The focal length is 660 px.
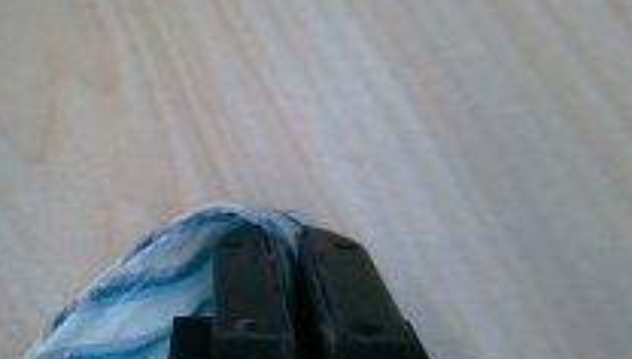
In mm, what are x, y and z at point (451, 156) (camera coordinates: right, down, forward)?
(28, -5, 148)

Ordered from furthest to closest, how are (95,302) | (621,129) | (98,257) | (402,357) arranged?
1. (621,129)
2. (98,257)
3. (95,302)
4. (402,357)

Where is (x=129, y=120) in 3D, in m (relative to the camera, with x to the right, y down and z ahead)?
(-0.042, -0.013, 0.146)

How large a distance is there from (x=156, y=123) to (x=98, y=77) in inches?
0.74

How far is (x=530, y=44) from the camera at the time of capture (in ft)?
0.530

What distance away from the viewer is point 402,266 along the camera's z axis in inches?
5.38

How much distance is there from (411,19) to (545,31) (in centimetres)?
3.0

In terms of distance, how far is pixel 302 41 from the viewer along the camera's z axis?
6.20 inches

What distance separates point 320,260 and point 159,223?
0.055m

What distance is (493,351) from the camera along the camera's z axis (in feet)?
0.430

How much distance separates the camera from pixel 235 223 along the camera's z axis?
0.358ft

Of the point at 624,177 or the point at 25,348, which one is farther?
the point at 624,177

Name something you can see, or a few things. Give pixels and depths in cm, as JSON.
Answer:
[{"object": "striped blue-white cloth", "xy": [98, 354], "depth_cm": 9.9}]

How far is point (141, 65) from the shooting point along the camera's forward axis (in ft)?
0.498

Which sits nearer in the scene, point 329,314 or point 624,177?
point 329,314

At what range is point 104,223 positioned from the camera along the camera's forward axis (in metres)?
0.135

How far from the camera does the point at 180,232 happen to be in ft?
0.360

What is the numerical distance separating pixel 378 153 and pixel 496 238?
0.030m
